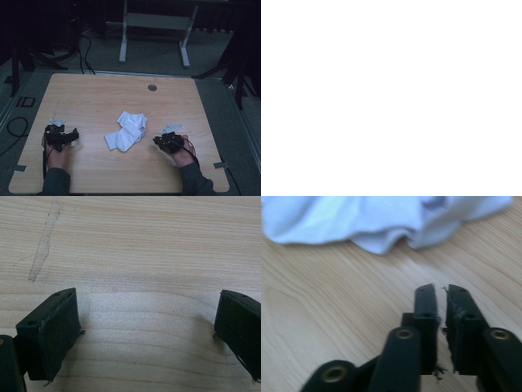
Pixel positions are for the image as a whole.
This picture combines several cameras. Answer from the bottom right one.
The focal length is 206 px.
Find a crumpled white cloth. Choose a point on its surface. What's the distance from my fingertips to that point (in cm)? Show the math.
Where the fingertips would meet: pixel (435, 305), depth ≈ 11.2 cm
Crumpled white cloth: pixel (380, 212), depth ≈ 15.1 cm
Ahead = object depth − fingertip depth = 15.1 − 11.2 = 3.9 cm
Right of the fingertips ≈ -3.7 cm
Down from the fingertips ≈ -6.6 cm
Straight-line distance = √(ahead² + right² + down²) = √(3.9² + (-3.7)² + (-6.6)²) = 8.5 cm
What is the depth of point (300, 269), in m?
0.15
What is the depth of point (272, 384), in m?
0.12
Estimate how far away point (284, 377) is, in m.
0.12
